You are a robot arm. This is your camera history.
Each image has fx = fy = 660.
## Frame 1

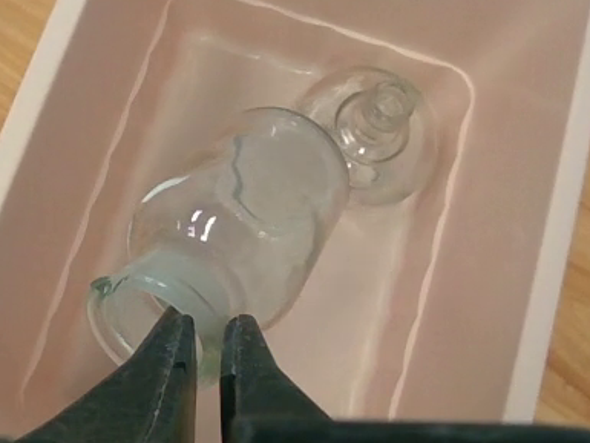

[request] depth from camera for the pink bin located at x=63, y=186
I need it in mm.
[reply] 281 mm.
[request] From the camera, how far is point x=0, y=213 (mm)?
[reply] 225 mm.
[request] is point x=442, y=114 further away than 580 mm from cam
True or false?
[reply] False.
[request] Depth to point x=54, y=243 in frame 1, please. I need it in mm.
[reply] 293 mm.
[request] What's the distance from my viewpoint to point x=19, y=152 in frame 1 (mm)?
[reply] 229 mm.
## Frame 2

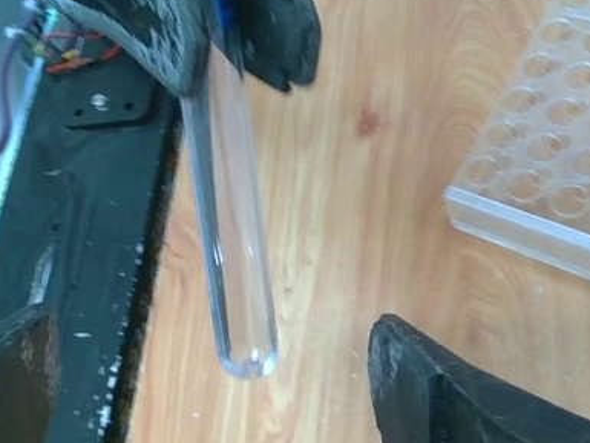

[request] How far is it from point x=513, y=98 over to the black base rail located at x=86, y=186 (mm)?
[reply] 256 mm.
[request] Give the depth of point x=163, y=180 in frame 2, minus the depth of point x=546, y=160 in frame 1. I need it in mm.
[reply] 123 mm.
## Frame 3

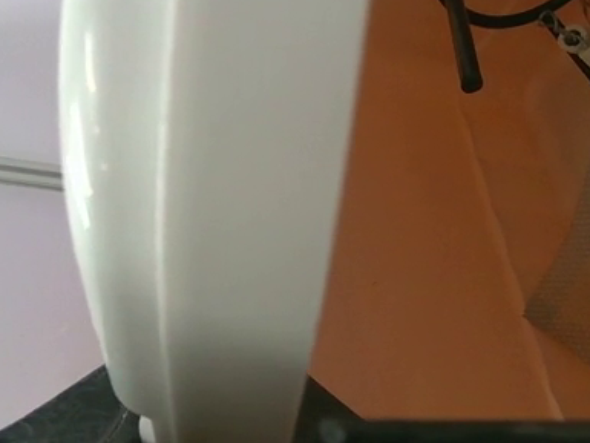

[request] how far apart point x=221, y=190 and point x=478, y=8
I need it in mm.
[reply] 283 mm.
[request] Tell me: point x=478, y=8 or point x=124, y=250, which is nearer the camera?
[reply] Point x=124, y=250.
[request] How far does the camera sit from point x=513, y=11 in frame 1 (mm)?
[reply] 323 mm.
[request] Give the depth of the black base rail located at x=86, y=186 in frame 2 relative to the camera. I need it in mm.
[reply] 412 mm.
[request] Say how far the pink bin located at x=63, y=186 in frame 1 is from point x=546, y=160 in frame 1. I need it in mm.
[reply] 203 mm.
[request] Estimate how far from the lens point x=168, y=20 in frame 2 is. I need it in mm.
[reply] 111 mm.
